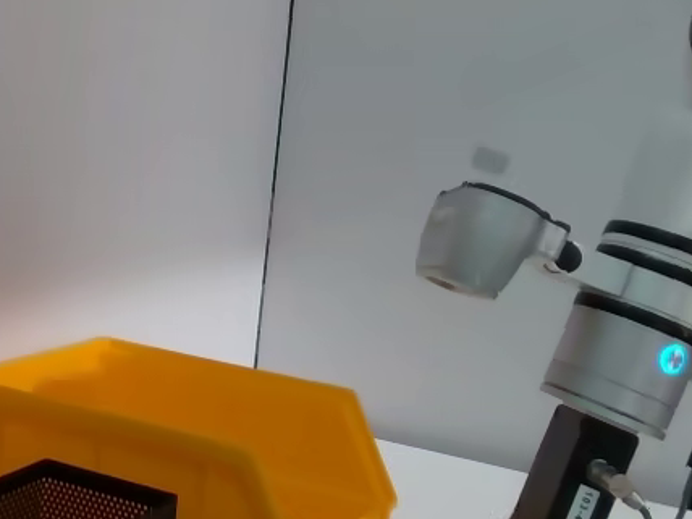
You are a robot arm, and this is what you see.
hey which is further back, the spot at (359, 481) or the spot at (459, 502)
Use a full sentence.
Of the spot at (359, 481) and the spot at (459, 502), the more distant from the viewpoint is the spot at (459, 502).
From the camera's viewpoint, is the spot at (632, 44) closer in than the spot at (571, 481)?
no
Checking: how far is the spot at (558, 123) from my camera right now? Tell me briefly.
The spot at (558, 123) is at a depth of 33.4 inches.
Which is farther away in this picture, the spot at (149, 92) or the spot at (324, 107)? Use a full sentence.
Seen from the camera, of the spot at (149, 92) and the spot at (324, 107) the further one is the spot at (324, 107).
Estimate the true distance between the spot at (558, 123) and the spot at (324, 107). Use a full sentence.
distance from the spot at (558, 123) to the spot at (324, 107) is roughly 8.2 inches
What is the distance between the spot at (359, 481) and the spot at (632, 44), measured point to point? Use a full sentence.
distance from the spot at (359, 481) to the spot at (632, 44) is roughly 18.0 inches
